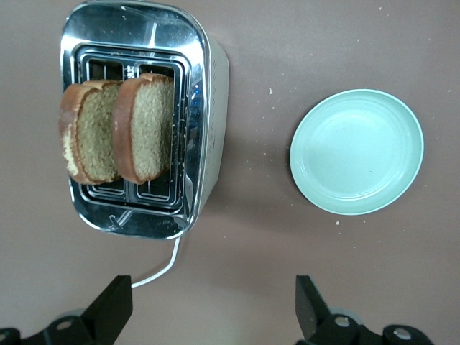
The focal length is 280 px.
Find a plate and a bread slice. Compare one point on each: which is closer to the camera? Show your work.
Plate: at (356, 147), depth ≈ 44.3 cm
Bread slice: at (87, 103), depth ≈ 25.4 cm
Depths: 25.4 < 44.3
Closer to the camera: bread slice
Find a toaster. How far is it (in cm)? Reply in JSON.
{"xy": [116, 39], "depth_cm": 26.2}
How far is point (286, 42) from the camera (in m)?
0.414
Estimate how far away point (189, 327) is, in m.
0.590
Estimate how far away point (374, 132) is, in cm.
43.3
